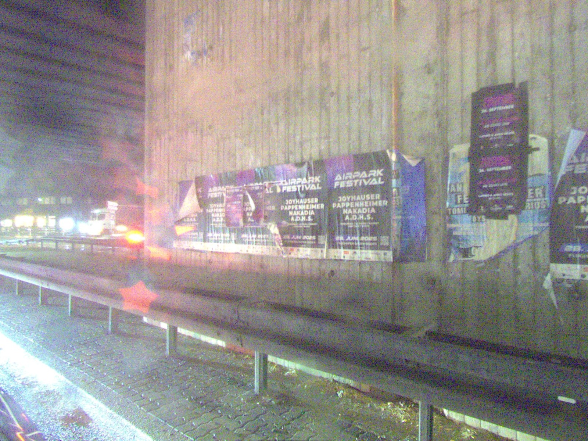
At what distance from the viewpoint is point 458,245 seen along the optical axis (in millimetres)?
2477

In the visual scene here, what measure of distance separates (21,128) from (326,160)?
48.5ft

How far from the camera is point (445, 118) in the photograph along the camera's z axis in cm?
253

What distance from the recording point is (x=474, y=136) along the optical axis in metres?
2.42

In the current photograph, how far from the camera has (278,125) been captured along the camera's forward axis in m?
3.51

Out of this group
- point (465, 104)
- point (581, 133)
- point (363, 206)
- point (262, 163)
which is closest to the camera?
point (581, 133)

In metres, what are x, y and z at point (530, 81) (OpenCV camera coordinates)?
(1.45, -0.82, 2.24)

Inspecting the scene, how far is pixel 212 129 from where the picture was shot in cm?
416

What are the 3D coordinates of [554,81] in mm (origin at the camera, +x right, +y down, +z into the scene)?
(1528, -790, 2144)

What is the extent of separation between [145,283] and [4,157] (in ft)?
51.3

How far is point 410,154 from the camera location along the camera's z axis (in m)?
2.74

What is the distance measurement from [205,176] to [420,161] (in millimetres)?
2479

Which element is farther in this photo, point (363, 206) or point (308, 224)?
point (308, 224)

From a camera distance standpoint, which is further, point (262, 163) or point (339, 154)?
point (262, 163)

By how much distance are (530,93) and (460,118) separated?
406mm

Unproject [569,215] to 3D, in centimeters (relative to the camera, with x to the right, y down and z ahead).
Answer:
(156, -2, 208)

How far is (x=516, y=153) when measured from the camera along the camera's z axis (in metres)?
2.25

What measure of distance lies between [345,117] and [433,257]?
131 centimetres

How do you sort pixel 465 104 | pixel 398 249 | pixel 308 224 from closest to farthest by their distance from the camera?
pixel 465 104 < pixel 398 249 < pixel 308 224

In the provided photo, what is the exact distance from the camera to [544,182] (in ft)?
7.11

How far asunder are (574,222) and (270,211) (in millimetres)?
2376

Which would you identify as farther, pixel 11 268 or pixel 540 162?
pixel 11 268

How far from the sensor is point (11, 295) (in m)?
7.11
